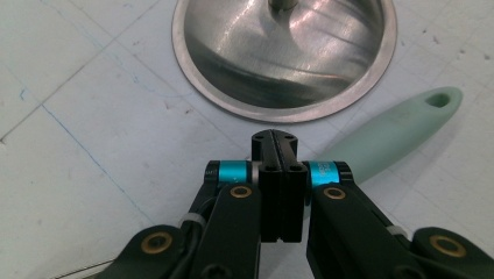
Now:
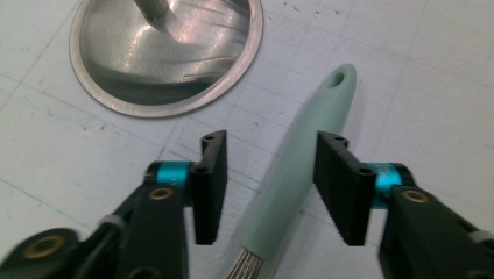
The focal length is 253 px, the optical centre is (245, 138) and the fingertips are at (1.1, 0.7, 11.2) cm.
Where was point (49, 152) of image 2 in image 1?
[125, 121]
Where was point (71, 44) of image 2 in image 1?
[176, 13]
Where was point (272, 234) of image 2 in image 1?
out of view
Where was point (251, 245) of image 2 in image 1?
out of view
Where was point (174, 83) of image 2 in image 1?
[269, 84]
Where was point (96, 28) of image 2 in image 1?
[204, 6]
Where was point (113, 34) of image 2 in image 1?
[220, 17]
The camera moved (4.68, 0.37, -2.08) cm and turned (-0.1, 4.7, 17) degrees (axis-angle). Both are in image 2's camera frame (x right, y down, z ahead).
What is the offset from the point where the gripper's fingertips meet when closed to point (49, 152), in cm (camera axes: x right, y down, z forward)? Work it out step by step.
In image 1: (125, 121)
Lens distortion: small
With the camera's turn undone = (125, 121) rotated by (0.1, -4.7, -17) degrees = (99, 160)
Disparity in x = 99 − 49 = 50 px
Pixels from centre = 99 − 245 = -146 px
Depth = (focal length × move right − pixels from centre × move ahead) ÷ disparity = (253 × 4.68 − (-146) × (-2.08)) ÷ 50 = (1184.04 − 303.68) ÷ 50 = 880.36 ÷ 50 = 17.6 cm
Right of the camera ≈ -13.9 cm
Down from the camera ≈ 1.0 cm
Offset = (right, down, depth) − fingertips = (-13.9, 1.0, 17.6) − (1.1, 0.7, 11.2) = (-15.0, 0.3, 6.4) cm
If I closed now, would that point be between the fingertips? no
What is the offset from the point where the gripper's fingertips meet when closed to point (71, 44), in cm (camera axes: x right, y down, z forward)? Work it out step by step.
In image 1: (176, 13)
Lens distortion: small
With the camera's turn undone = (176, 13) rotated by (0.1, -4.7, -17) degrees = (118, 38)
Disparity in x = 118 − 71 = 47 px
Pixels from centre = 118 − 245 = -127 px
Depth = (focal length × move right − pixels from centre × move ahead) ÷ disparity = (253 × 4.68 − (-127) × (-2.08)) ÷ 47 = (1184.04 − 264.16) ÷ 47 = 919.88 ÷ 47 = 19.6 cm
Right of the camera ≈ -13.7 cm
Down from the camera ≈ -7.4 cm
Offset = (right, down, depth) − fingertips = (-13.7, -7.4, 19.6) − (1.1, 0.7, 11.2) = (-14.8, -8.1, 8.4) cm
If I closed now, would that point be between the fingertips? no
